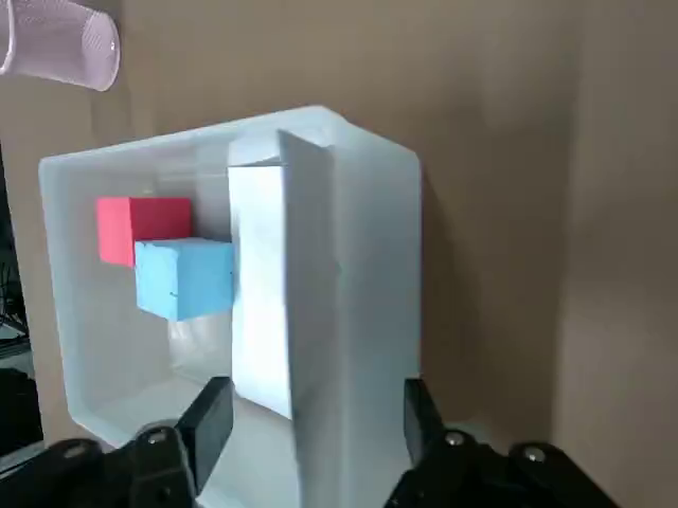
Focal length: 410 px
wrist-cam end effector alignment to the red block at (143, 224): Left by 7 inches, then up by 2 inches.
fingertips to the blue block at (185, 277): 8 inches.
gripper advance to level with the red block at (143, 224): 8 inches.
